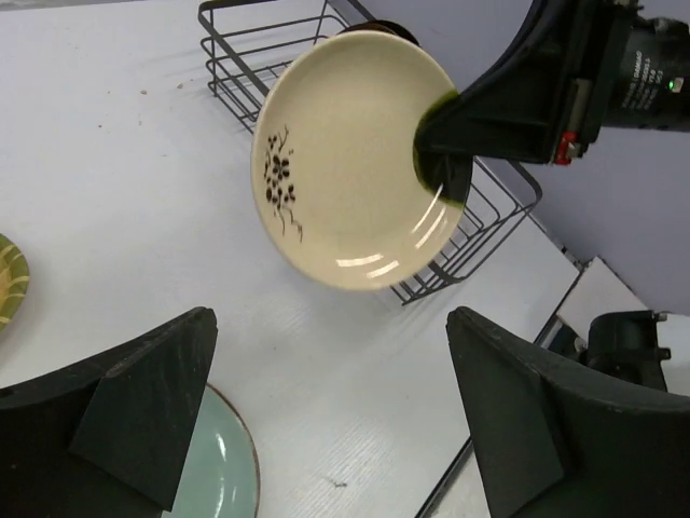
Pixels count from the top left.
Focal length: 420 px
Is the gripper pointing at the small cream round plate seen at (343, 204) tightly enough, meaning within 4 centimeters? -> no
